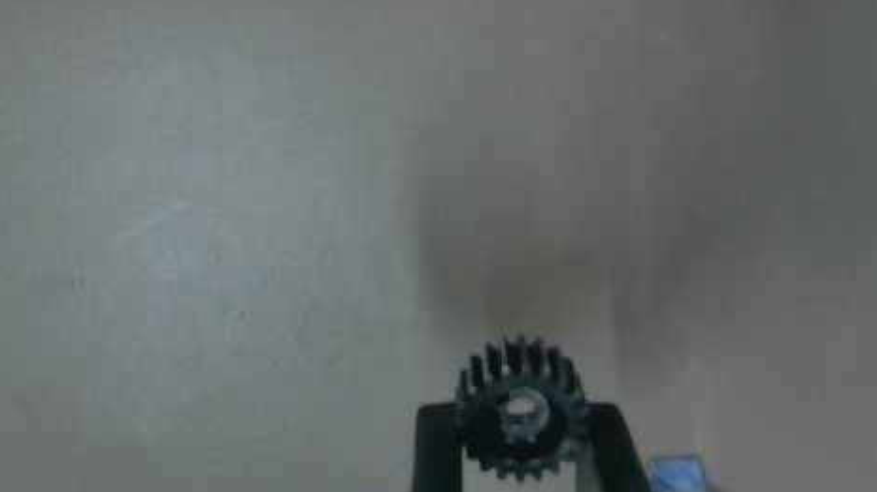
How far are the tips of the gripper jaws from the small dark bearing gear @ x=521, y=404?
14 millimetres
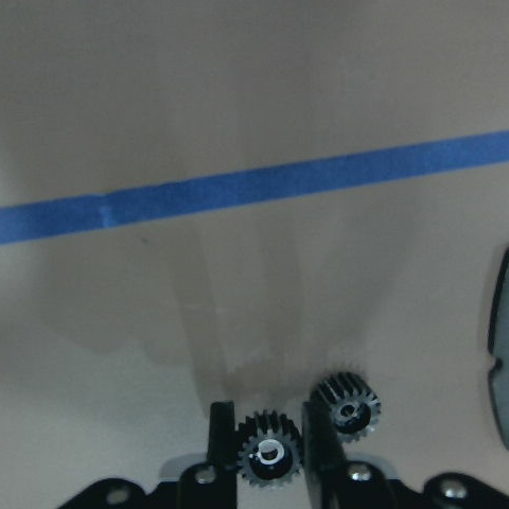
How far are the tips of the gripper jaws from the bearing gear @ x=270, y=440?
13 millimetres
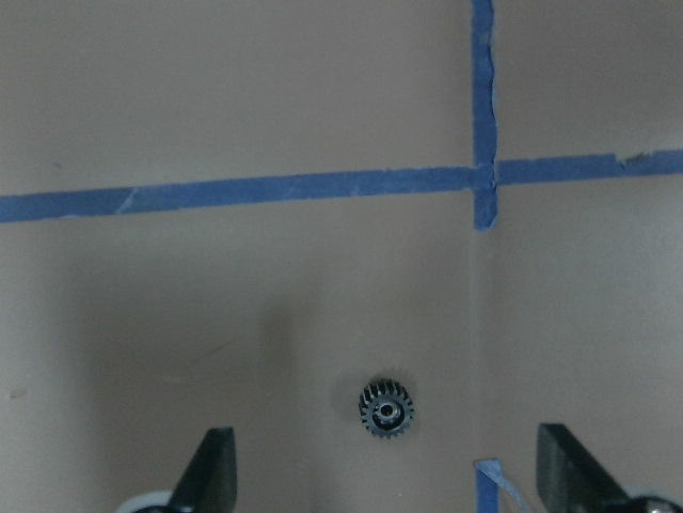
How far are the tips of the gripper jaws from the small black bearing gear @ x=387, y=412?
42 millimetres
